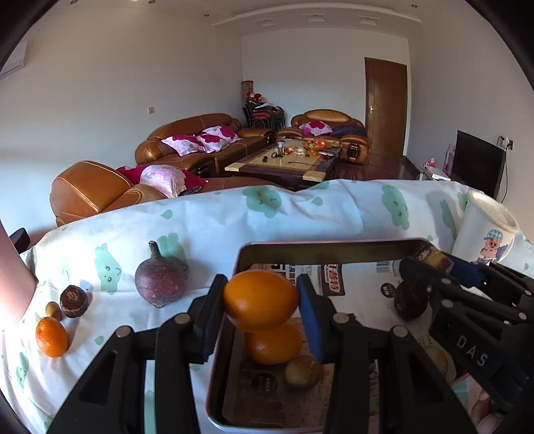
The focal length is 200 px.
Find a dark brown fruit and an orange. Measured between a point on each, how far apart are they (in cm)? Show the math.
Dark brown fruit: pixel (160, 276), depth ≈ 16.4 cm
Orange: pixel (260, 300), depth ≈ 9.1 cm
Difference across the image ≈ 9.1 cm
Depth difference = 16.4 - 9.1 = 7.3 cm
Distance = sqrt(difference across the image^2 + depth difference^2) = sqrt(9.1^2 + 7.3^2) = 11.7 cm
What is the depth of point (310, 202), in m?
0.22
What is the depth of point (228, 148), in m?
2.49
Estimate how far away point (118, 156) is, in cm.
188.8
